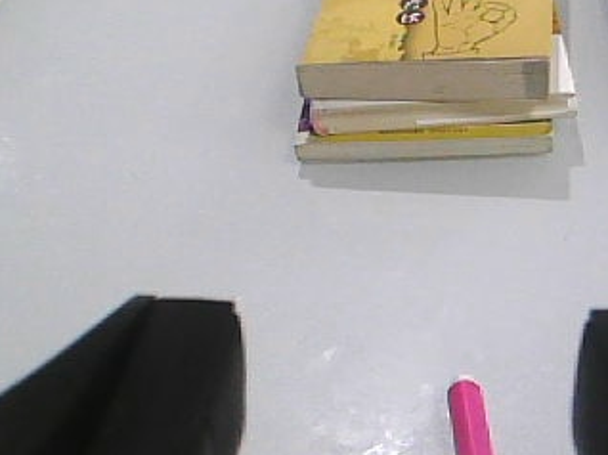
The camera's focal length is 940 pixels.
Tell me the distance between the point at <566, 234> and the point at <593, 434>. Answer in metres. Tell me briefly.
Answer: From the point at <566, 234> to the point at <593, 434> it is 0.408 metres.
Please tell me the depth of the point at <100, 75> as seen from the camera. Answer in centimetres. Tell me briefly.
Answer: The point at <100, 75> is at a depth of 66.4 centimetres.
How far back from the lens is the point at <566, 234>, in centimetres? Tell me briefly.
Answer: The depth of the point at <566, 234> is 49.0 centimetres.
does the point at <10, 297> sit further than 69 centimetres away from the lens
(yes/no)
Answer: No.
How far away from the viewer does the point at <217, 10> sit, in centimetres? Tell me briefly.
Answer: The point at <217, 10> is at a depth of 70.7 centimetres.
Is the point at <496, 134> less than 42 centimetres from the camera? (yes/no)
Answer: No.
